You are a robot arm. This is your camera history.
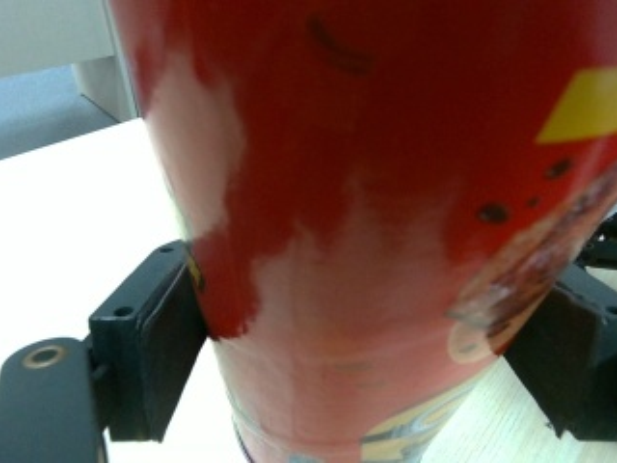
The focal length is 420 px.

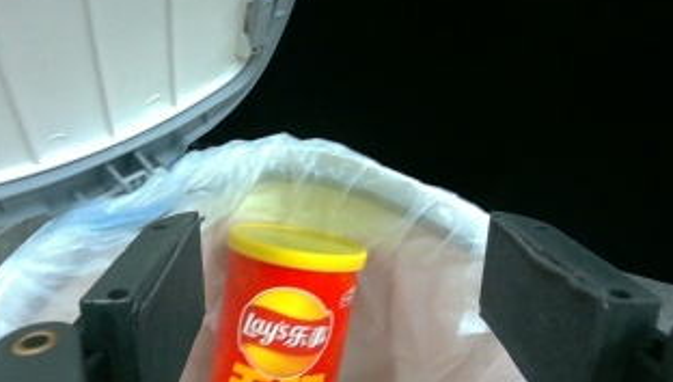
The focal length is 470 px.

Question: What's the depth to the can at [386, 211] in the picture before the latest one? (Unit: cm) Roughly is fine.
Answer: 4

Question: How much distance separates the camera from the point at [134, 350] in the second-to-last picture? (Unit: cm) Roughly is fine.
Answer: 7

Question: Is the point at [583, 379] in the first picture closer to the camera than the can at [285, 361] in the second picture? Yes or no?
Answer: yes

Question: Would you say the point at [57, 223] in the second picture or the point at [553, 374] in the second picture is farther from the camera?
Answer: point at [57, 223] in the second picture

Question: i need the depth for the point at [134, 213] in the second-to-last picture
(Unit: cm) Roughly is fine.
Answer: 35

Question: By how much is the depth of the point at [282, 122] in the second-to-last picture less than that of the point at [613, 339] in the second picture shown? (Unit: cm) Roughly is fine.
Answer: 3

